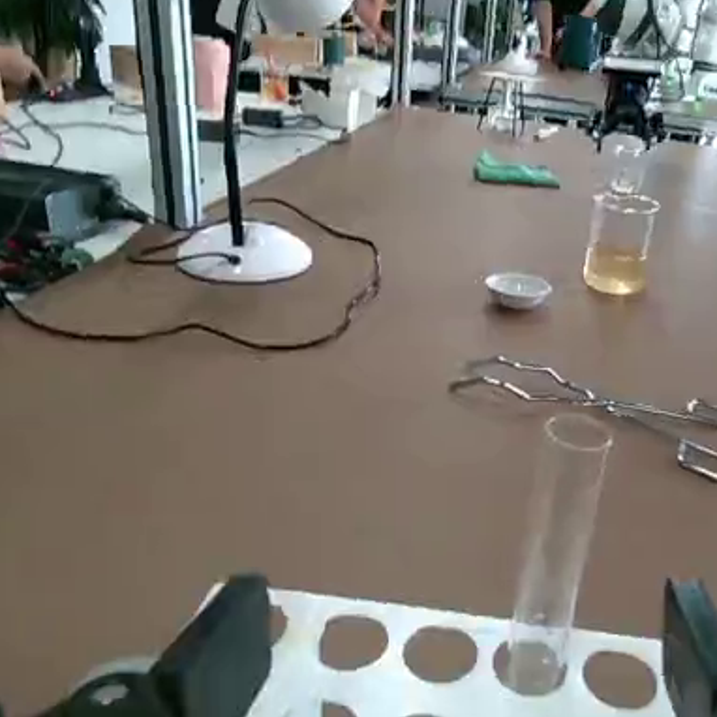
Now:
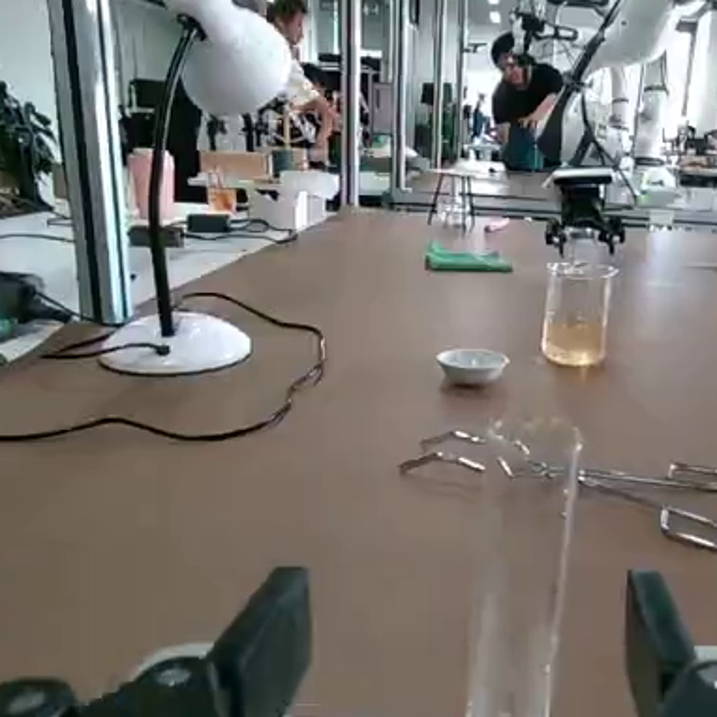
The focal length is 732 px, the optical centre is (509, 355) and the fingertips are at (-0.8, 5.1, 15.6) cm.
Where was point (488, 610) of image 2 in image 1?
[535, 547]
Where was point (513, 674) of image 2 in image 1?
[550, 584]
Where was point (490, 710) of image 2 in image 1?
[531, 612]
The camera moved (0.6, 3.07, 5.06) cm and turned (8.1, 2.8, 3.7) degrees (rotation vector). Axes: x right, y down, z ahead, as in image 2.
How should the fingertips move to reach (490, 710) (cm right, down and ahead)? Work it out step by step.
In image 1: (531, 612)
Lens distortion: small
With the camera's turn undone = (531, 612) rotated by (-8.1, -2.8, -3.7) degrees = (516, 734)
Shift in x = 516 - 490 = 26 px
Pixels from centre = 516 - 509 = 7 px
Depth = (focal length * move right - pixels from centre * move ahead) / shift = (732 * 0.6 - 7 * 5.06) / 26 = (439.2 - 35.42) / 26 = 403.78 / 26 = 15.5 cm
Right of the camera = (x - centre x) * depth / focal length = (490 - 509) * 15.5 / 732 = -0.4 cm
Down from the camera = (y - centre y) * depth / focal length = (710 - 355) * 15.5 / 732 = 7.5 cm
From the fingertips = (right, down, depth) - fingertips = (-0.4, 7.5, 15.5) - (-0.8, 5.1, 15.6) = (0.4, 2.4, -0.1) cm
Between the fingers? no
